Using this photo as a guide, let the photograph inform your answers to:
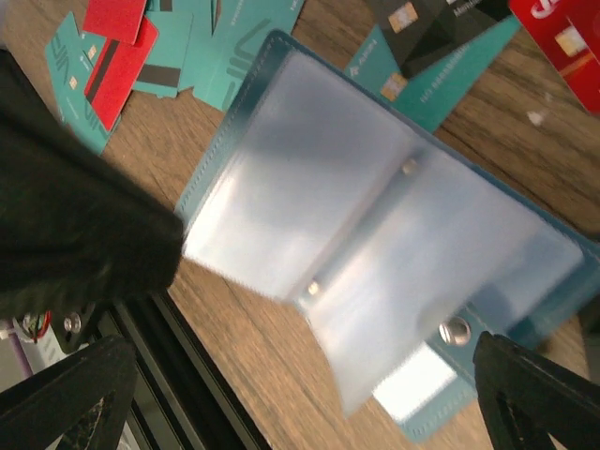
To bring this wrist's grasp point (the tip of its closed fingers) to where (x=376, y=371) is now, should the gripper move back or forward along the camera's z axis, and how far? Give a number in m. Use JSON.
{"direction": "forward", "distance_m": 0.039}

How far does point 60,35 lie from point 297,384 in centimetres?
35.8

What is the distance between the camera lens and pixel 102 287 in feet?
0.250

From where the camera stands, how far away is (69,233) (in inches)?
2.62

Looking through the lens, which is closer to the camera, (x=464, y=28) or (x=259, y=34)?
(x=464, y=28)

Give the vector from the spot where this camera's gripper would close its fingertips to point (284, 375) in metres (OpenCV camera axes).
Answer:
(-0.009, 0.045, 0.098)

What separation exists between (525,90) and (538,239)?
0.191ft

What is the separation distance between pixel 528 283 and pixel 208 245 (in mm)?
119

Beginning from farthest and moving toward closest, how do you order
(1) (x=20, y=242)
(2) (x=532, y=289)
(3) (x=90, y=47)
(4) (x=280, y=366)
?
(3) (x=90, y=47) > (4) (x=280, y=366) > (2) (x=532, y=289) > (1) (x=20, y=242)

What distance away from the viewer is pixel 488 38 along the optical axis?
14.2 centimetres

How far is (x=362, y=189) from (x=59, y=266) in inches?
4.40

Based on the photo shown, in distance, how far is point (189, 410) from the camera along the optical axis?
0.767ft

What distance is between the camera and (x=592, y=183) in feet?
0.411

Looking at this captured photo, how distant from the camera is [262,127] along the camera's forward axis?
0.136m

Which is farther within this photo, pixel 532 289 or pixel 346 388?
pixel 346 388

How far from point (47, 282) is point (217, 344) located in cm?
16.0

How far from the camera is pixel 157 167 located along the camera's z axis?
251mm

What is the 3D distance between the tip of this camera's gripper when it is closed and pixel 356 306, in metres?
0.061

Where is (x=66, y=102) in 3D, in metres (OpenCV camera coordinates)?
(-0.204, -0.107, 0.318)

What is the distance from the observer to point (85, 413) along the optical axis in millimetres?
77

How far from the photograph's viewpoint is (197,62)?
228 mm

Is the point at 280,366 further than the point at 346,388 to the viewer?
Yes

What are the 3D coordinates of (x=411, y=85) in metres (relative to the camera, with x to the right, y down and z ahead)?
(0.049, -0.061, 0.158)

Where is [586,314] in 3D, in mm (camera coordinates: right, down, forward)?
(100, 31, 126)

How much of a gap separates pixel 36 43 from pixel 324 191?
0.371m

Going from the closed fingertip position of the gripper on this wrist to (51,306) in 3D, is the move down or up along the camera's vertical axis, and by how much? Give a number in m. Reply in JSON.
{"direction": "up", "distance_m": 0.018}

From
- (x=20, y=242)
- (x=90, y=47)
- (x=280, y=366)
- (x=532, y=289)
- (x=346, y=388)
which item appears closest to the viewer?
(x=20, y=242)
